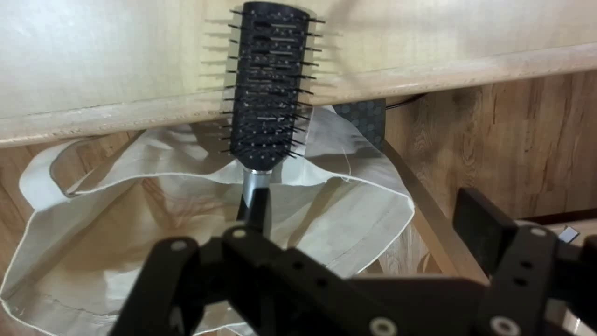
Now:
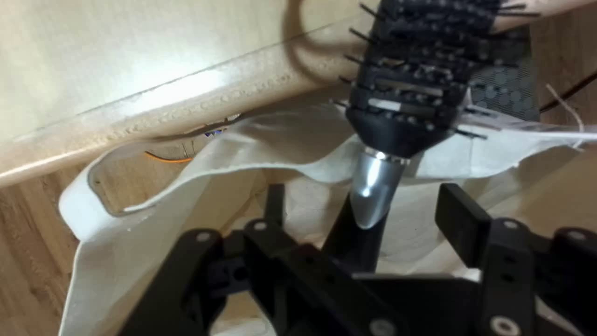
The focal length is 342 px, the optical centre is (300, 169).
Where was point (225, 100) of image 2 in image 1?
[152, 121]
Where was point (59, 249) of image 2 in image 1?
out of view
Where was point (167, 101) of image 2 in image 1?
[107, 117]
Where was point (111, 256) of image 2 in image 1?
[52, 219]
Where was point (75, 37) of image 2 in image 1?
[31, 58]
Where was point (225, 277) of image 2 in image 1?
on the gripper
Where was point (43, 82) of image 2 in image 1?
out of view
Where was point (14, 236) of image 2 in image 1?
out of view
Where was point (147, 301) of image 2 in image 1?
on the gripper
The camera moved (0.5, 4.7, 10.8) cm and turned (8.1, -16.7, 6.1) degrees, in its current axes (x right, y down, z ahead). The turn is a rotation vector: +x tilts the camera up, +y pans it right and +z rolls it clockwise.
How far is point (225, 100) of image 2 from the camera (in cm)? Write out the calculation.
In image 1: (152, 121)
Lens distortion: small
Without the rotation = (152, 121) rotated by (-8.1, 16.7, -6.1) degrees = (259, 181)
Shift in y = 181 - 100 = 81 px
Pixels from centre = 181 - 169 = 12 px
Depth = (focal length · move down - pixels from centre · move ahead) / shift = (342 · 4.7 - 12 · 10.8) / 81 = (1607.4 - 129.6) / 81 = 1477.8 / 81 = 18.2 cm
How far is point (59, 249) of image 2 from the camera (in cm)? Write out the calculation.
In image 1: out of view, so can't triangulate
Depth ≈ 115.2 cm
